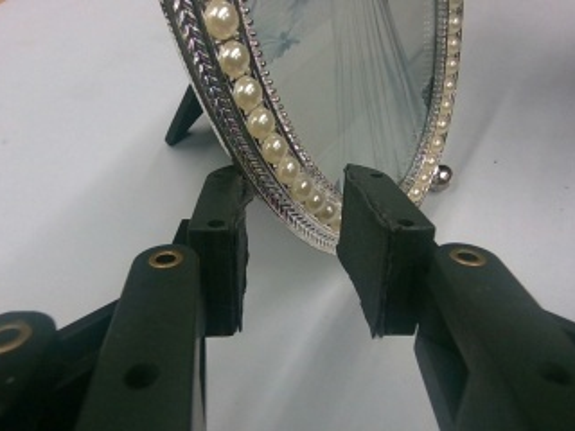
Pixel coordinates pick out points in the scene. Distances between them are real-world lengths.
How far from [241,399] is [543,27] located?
30.0 cm

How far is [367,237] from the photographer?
93 mm

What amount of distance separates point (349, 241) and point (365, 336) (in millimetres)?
59

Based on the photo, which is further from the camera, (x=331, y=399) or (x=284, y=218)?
(x=331, y=399)

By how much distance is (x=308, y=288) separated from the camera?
0.16 metres

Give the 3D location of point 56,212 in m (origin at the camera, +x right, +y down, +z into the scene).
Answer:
(-0.110, -0.001, 0.180)

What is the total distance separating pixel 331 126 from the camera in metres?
0.13

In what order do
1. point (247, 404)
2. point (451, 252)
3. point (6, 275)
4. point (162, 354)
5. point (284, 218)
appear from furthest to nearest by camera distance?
point (6, 275), point (247, 404), point (284, 218), point (451, 252), point (162, 354)

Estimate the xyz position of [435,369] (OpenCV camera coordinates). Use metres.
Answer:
(0.029, 0.030, 0.077)

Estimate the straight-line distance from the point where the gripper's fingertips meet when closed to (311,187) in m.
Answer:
0.009

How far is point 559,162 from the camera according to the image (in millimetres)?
200

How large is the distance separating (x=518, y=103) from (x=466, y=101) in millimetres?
29

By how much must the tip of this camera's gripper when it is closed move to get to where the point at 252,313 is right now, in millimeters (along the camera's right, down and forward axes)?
(-14, 43, 46)

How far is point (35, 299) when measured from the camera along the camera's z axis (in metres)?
0.16

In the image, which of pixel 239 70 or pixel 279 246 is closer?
pixel 239 70

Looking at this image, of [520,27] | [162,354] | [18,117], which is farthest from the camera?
[520,27]

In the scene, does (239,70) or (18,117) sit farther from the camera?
(18,117)

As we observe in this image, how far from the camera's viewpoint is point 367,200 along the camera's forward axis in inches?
3.70

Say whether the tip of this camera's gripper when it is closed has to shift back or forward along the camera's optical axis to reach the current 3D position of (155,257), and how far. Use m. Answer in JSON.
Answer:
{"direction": "back", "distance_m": 0.031}

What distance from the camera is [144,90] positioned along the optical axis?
0.23 meters

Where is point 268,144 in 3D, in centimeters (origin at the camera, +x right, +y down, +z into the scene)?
(-0.5, -1.8, 10.0)

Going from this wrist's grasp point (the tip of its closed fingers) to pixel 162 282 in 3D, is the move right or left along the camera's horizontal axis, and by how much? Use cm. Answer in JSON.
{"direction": "left", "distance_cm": 2.3}

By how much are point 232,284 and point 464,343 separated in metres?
0.04

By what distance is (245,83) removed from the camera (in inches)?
3.65

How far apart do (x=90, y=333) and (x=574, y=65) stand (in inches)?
11.73

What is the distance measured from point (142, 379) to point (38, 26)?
12.31 inches

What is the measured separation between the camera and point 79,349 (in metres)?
0.07
